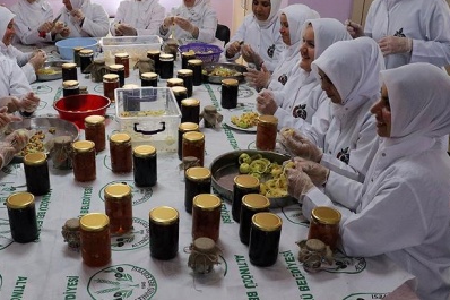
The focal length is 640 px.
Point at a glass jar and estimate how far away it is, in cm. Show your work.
Location: (95, 239)
Edges: (93, 213), (97, 266)
Apparent span = √((97 − 93)² + (266 − 213)²) = 53 px
Real span ≈ 16.2 cm
Distance from the camera = focal length × real span ÷ apparent span = 640 × 16.2 ÷ 53 = 195.6 cm
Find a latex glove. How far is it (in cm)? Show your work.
Location: (300, 145)
Edges: (280, 131), (320, 159)
Apparent span = √((320 − 280)² + (159 − 131)²) = 49 px
Real span ≈ 18.5 cm
Distance from the camera = focal length × real span ÷ apparent span = 640 × 18.5 ÷ 49 = 241.6 cm
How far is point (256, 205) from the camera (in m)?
2.02
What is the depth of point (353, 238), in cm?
198.9
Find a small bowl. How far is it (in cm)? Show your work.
Location: (81, 106)
Edges: (57, 110), (109, 103)
Apparent span = √((109 − 57)² + (110 − 103)²) = 52 px
Real span ≈ 24.4 cm
Distance from the camera = focal length × real span ÷ apparent span = 640 × 24.4 ÷ 52 = 300.3 cm
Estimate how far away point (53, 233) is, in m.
2.12
